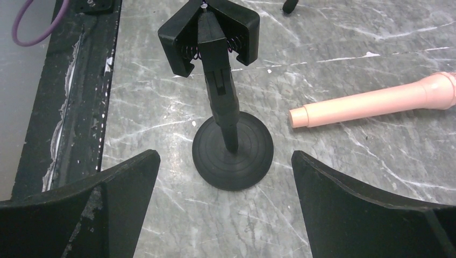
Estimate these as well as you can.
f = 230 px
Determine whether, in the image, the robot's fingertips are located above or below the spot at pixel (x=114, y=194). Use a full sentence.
In the image, the robot's fingertips are above the spot at pixel (x=114, y=194).

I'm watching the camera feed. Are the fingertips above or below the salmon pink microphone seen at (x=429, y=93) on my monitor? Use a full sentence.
In the shot, the fingertips are below the salmon pink microphone seen at (x=429, y=93).

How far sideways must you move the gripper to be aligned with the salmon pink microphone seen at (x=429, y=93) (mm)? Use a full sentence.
For the fingers to line up with the salmon pink microphone seen at (x=429, y=93), the hand should shift 258 millimetres right.

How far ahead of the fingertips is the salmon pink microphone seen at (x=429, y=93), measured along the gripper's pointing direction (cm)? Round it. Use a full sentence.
The axial distance from the jaws to the salmon pink microphone seen at (x=429, y=93) is 14 centimetres.

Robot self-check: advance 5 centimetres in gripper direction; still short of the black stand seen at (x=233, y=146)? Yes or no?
Yes.

